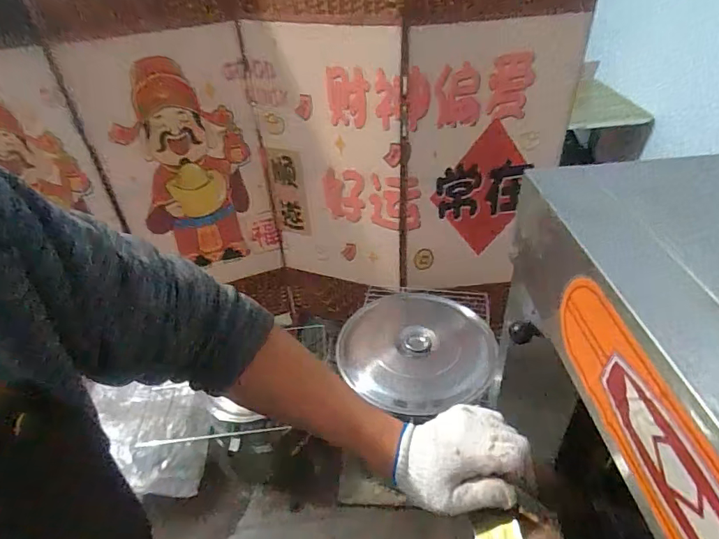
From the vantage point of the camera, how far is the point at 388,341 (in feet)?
4.737

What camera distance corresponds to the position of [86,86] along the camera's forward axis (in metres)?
1.337

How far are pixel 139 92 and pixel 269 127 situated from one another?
1.313ft

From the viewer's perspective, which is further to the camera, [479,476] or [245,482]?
[245,482]

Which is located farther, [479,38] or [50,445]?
[479,38]

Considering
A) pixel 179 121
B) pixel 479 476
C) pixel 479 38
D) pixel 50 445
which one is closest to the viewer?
pixel 50 445

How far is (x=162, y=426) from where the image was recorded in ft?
4.926

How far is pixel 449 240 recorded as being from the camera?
172.5cm

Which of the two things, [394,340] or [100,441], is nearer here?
[100,441]

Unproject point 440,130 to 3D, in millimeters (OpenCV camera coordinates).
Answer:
(252, -432, 1447)

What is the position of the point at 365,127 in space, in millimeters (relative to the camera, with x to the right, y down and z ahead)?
(19, -449, 1481)

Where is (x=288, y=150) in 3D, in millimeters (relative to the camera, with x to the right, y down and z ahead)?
(-246, -413, 1627)

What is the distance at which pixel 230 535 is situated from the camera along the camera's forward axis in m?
1.483

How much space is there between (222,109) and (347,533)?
143.0cm

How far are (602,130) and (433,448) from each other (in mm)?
2183

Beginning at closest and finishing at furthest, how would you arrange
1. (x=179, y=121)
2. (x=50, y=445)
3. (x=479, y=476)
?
(x=50, y=445) → (x=479, y=476) → (x=179, y=121)

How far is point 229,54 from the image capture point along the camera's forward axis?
1409 mm

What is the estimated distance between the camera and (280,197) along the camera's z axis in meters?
1.765

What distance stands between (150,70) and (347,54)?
59.1 cm

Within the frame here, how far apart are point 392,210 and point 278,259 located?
0.566m

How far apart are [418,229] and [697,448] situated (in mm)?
1435

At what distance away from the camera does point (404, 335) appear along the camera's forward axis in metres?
1.436

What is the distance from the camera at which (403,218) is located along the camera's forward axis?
1.652 meters
